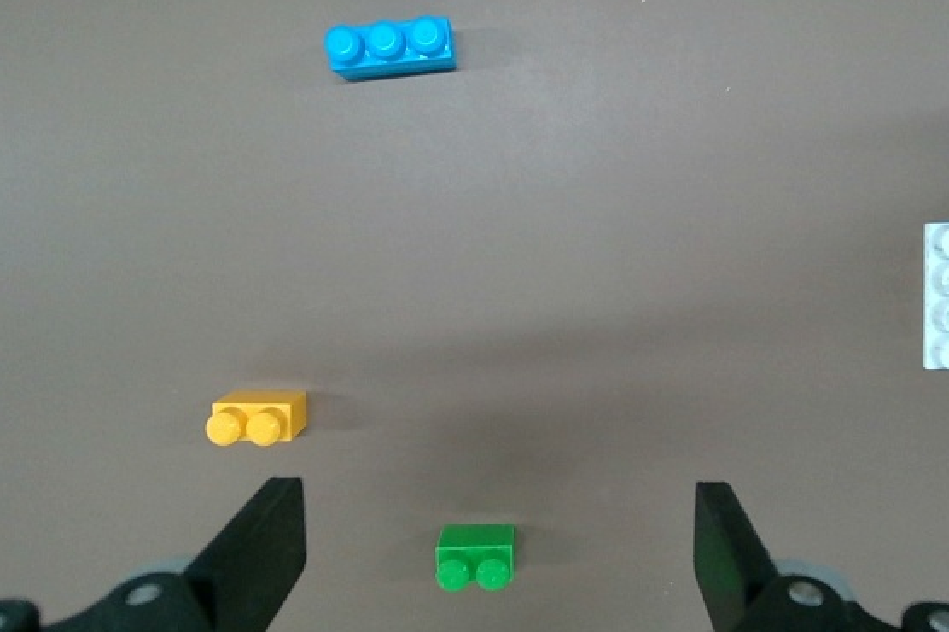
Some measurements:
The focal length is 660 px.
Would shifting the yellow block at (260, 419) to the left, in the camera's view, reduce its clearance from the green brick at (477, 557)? No.
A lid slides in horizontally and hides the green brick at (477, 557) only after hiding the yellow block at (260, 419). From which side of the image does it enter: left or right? Left.
